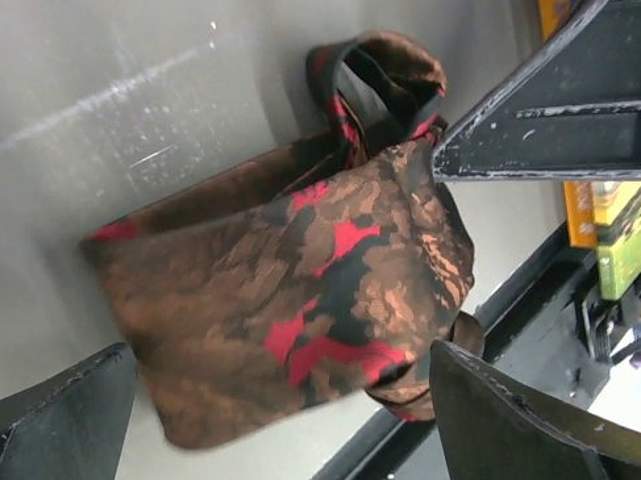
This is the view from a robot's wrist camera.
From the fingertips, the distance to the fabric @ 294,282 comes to 1.0in.
